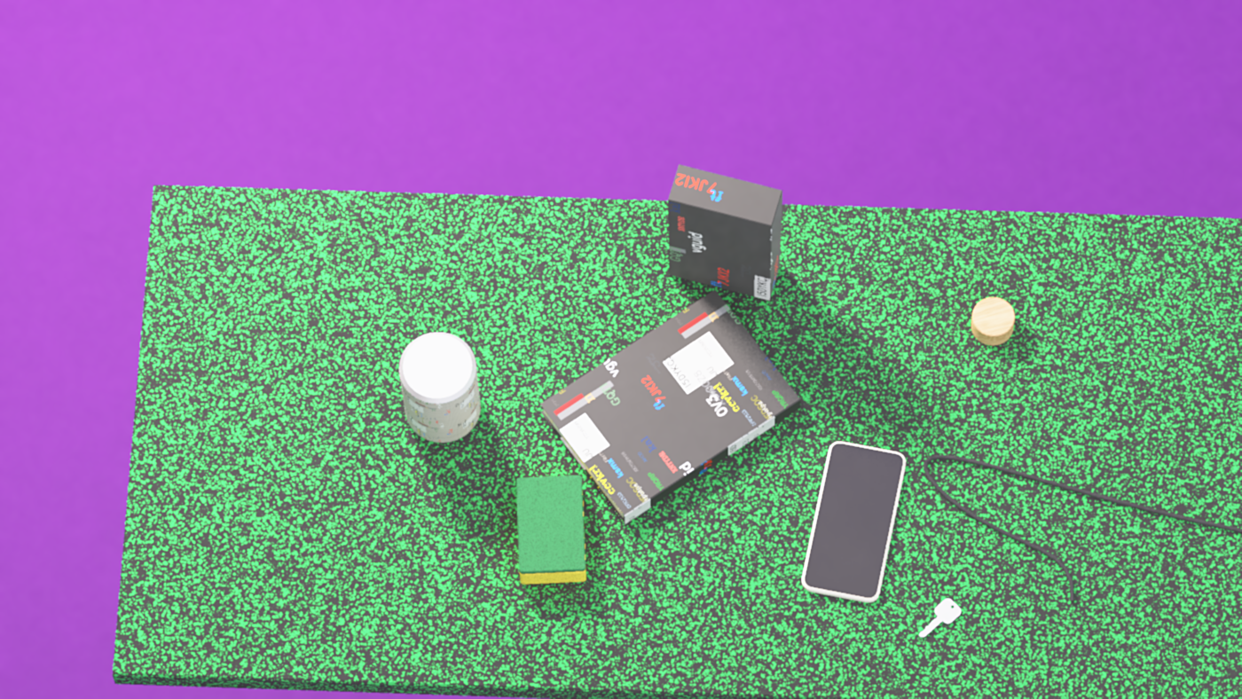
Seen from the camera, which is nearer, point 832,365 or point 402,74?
point 832,365

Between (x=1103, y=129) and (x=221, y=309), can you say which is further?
(x=1103, y=129)

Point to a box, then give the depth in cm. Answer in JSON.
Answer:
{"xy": [724, 231], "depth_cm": 484.9}

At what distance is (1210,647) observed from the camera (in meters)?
4.823

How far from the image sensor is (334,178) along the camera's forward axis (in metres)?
5.808

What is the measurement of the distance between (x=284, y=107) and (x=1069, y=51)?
36.06 inches

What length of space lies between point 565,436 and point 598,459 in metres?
0.040

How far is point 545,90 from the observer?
5848 millimetres

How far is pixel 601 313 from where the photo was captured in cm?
496.8

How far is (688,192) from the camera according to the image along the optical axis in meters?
4.819

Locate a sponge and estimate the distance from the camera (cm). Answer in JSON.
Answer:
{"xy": [551, 530], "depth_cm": 484.4}

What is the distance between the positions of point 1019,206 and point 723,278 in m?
0.906

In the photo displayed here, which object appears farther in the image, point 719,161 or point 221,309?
point 719,161

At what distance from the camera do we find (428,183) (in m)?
5.804

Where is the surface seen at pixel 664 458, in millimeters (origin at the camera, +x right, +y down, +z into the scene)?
(43, 106, 4884)

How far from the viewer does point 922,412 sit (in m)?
4.922

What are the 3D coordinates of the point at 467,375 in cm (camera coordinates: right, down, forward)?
(-14.7, 2.5, 482.6)

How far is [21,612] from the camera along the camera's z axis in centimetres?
560.8

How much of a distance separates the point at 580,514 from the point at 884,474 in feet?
0.986
